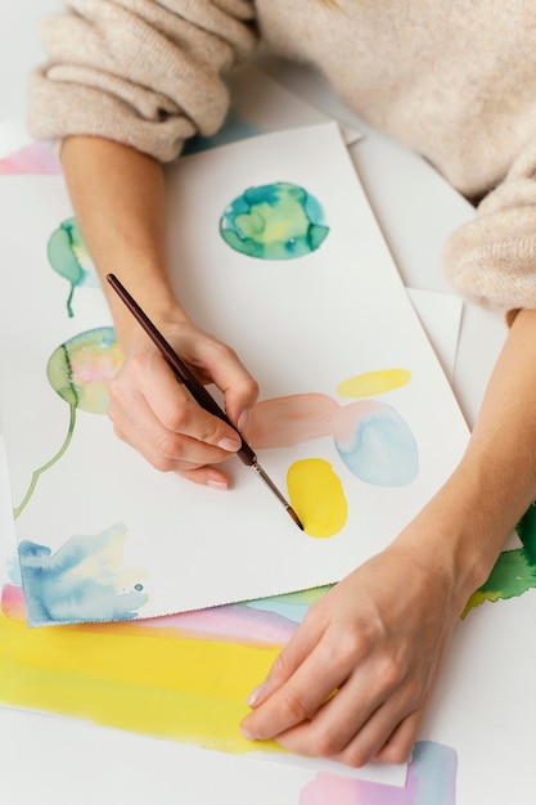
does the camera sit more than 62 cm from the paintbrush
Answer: Yes.
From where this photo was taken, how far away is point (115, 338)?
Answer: 87.9 cm.
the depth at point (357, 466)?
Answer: 82.2 cm.
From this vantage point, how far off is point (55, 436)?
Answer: 83.3 cm.
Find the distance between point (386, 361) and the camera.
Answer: 86.3 cm.
